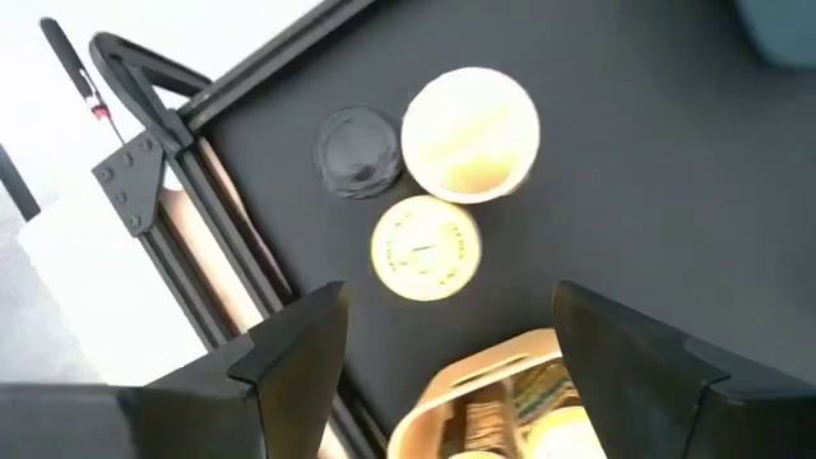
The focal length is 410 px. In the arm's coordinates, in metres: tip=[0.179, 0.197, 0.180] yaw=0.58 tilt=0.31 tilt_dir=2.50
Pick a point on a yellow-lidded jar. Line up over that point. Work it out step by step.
Yellow-lidded jar: at (426, 241)
Where the gripper would land: (453, 264)
Gap right in the picture ≈ -0.012 m
Gap up in the picture ≈ 0.010 m
Picture right, in the arm's axes = (cos(yaw), sin(yaw)) = (cos(0.58), sin(0.58)) = (0.836, 0.548)
Picture up, in the arm's axes = (-sin(yaw), cos(yaw)) = (-0.548, 0.836)
Move = gap right · picture right + gap up · picture up = -0.012 · (0.836, 0.548) + 0.010 · (-0.548, 0.836) = (-0.016, 0.002) m
Target = tip + move = (0.179, 0.197) + (-0.016, 0.002) = (0.163, 0.199) m
Distance to move = √((-0.016)² + 0.002²) = 0.016 m
Lined up to begin with (within 0.02 m)? 0.016 < 0.02, so yes
